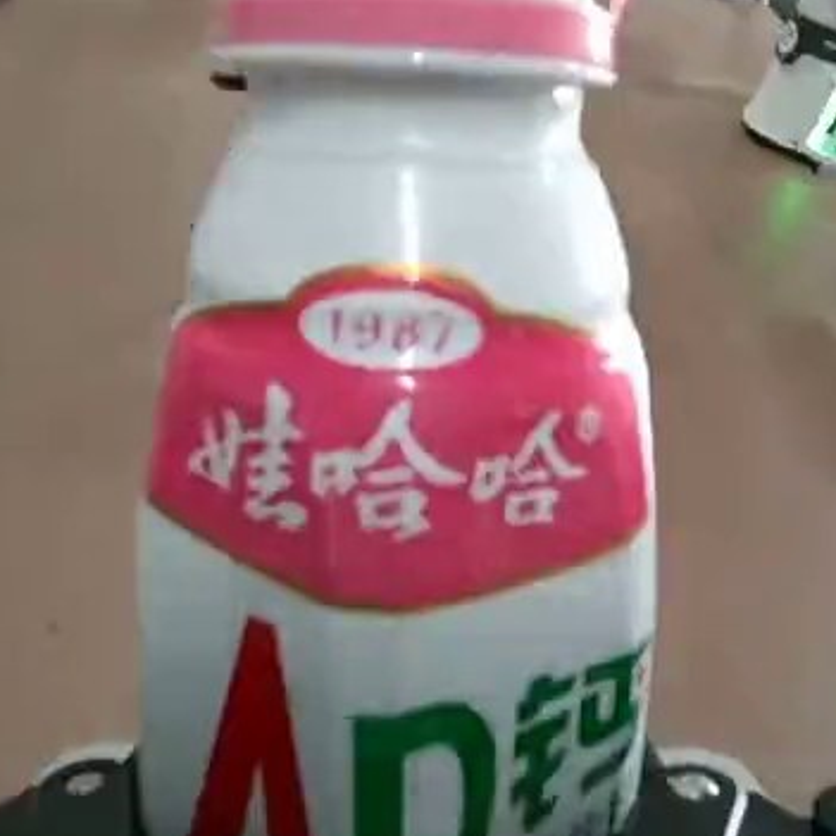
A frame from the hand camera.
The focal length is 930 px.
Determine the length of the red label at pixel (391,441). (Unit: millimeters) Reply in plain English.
Judging from the image, the red label at pixel (391,441) is about 42 millimeters long.
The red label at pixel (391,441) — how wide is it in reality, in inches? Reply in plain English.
The real-world width of the red label at pixel (391,441) is close to 1.0 inches.
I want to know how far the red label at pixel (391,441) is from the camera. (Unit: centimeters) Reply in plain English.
The depth of the red label at pixel (391,441) is 7.2 centimeters.
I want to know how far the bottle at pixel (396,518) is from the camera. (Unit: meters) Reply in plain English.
In camera coordinates, the bottle at pixel (396,518) has a depth of 0.073 meters.
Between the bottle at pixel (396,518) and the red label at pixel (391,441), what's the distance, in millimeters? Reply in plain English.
The direct distance between the bottle at pixel (396,518) and the red label at pixel (391,441) works out to 6 millimeters.
